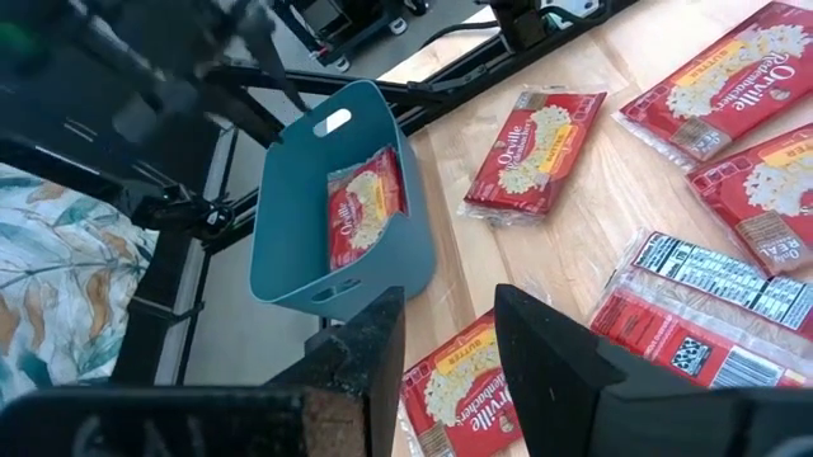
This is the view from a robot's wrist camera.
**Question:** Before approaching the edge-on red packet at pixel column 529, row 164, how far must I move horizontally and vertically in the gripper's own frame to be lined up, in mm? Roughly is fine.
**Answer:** 116 right, 31 down

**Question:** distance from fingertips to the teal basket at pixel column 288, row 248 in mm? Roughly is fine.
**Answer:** 424

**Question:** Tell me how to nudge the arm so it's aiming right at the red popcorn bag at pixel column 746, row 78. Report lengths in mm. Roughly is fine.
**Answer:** 287 right, 57 up

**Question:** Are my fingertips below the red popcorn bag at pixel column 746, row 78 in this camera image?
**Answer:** yes

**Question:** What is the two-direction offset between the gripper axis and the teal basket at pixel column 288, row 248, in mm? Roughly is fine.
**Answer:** 158 left, 140 down

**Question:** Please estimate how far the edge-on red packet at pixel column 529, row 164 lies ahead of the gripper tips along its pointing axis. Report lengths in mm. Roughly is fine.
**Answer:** 337

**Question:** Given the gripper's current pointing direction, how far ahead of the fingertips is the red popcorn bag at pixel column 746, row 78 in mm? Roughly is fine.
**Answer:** 289

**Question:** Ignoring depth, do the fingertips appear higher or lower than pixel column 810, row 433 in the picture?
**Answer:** higher

